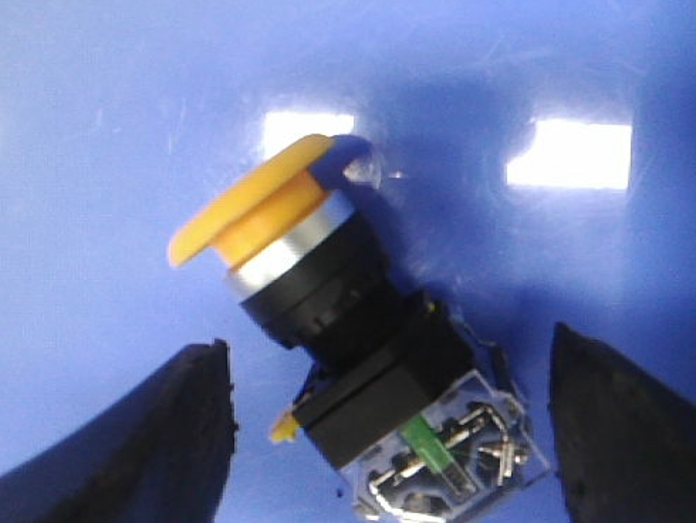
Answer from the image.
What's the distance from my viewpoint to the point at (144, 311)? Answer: Seen from the camera, the point at (144, 311) lies at a depth of 0.166 meters.
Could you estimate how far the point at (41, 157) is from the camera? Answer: The z-distance from the camera to the point at (41, 157) is 0.162 meters.
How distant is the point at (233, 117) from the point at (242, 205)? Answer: Measured point to point, the point at (242, 205) and the point at (233, 117) are 0.042 meters apart.
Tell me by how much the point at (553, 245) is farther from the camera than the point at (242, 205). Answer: From the camera, the point at (553, 245) is more distant than the point at (242, 205) by 0.028 meters.
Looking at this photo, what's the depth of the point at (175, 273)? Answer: From where the picture was taken, the point at (175, 273) is about 0.163 meters away.
